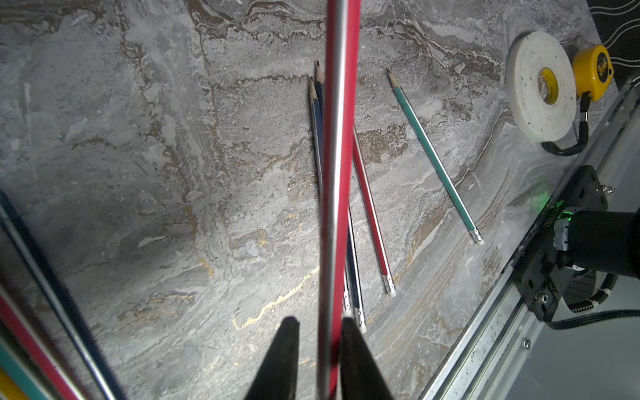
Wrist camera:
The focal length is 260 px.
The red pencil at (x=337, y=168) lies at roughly 68 millimetres from the camera.
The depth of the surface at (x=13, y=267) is 136 millimetres.
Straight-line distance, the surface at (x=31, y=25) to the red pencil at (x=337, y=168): 191 millimetres.
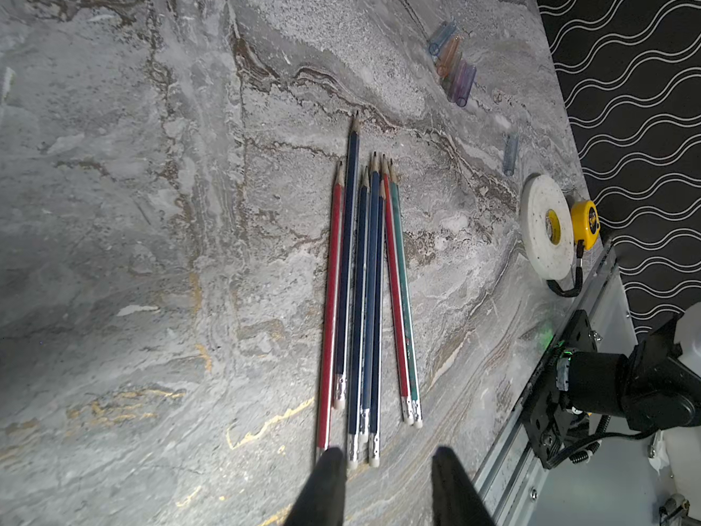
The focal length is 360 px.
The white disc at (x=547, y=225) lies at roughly 420 millimetres from the camera.
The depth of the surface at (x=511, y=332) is 350 millimetres.
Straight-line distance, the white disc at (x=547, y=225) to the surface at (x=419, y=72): 244 millimetres.
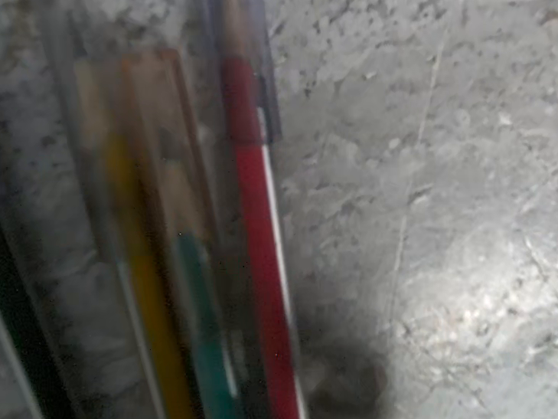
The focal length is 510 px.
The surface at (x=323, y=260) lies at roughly 100 millimetres from the camera.
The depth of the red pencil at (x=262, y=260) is 96 millimetres.
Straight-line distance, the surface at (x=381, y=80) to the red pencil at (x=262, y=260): 38 millimetres.
